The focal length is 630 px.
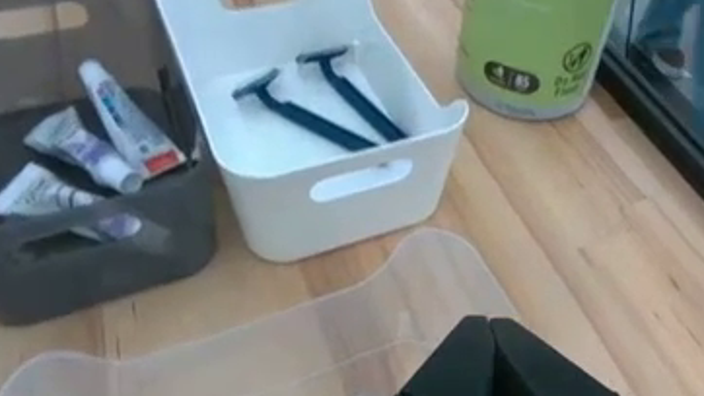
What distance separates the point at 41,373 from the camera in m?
0.252

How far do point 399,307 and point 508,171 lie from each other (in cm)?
13.6

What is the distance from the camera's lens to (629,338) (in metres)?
0.337

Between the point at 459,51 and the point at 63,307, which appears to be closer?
the point at 63,307

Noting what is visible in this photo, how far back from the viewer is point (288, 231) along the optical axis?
0.351m

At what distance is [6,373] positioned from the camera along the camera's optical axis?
33.1 cm

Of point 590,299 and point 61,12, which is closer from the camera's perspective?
point 590,299

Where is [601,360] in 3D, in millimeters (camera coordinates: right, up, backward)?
(138, -90, -328)

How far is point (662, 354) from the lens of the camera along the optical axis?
329 millimetres

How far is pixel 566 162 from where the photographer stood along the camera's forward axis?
43.2cm

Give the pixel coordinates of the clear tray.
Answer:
[211, 363]

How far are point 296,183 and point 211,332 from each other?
0.096 meters

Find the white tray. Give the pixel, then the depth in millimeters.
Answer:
(386, 171), 350 millimeters

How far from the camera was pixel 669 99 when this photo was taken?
45.5 cm

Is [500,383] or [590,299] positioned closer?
[500,383]

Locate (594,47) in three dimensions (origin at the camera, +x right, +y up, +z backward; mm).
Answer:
(167, 104, -422)

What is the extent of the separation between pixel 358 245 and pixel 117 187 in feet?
0.471

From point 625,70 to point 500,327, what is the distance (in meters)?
0.440

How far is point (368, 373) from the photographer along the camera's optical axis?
0.326 m
